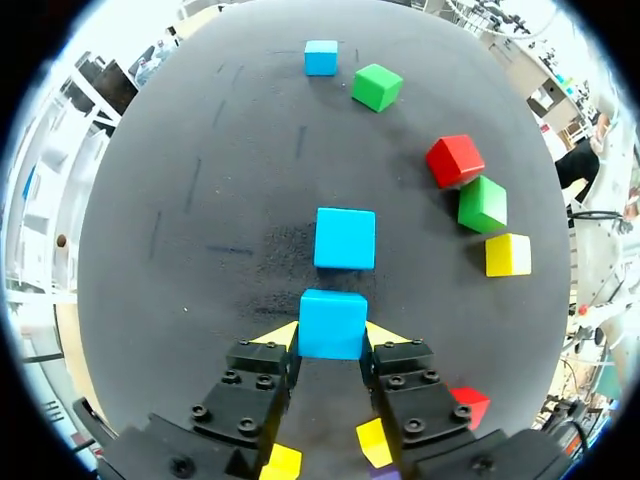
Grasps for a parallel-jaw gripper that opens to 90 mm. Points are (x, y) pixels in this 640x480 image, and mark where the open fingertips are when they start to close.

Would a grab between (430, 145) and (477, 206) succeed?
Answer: No

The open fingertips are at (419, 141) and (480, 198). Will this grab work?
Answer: No

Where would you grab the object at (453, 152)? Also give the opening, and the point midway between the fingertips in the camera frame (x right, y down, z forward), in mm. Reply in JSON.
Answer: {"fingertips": [[427, 201], [488, 177]], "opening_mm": 79, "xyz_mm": [105, -45, 138]}

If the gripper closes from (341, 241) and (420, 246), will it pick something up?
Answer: No

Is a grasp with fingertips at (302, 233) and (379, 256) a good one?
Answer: Yes

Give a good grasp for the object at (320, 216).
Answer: [[298, 240], [382, 249]]

